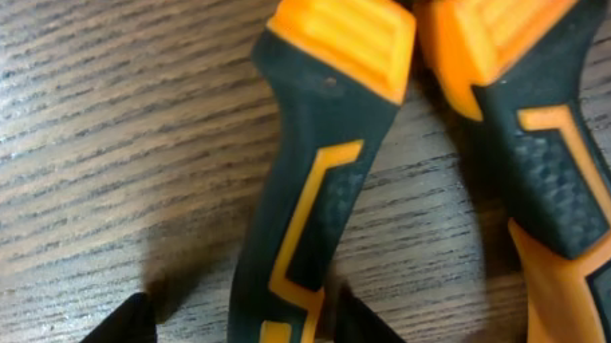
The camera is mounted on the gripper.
Operator: A list of the two items meant to run from left to right was accidentally written right to left. Which item heads that mistaken list, the orange-and-black pliers at (505,22) or the dark handle at (338,113)?
(A) the dark handle
(B) the orange-and-black pliers
Robot: (B) the orange-and-black pliers
Operator: Starting above the orange-and-black pliers at (505,22), does the gripper need to move left in the image to reach the dark handle at (338,113)?
(A) yes
(B) no
Robot: (A) yes
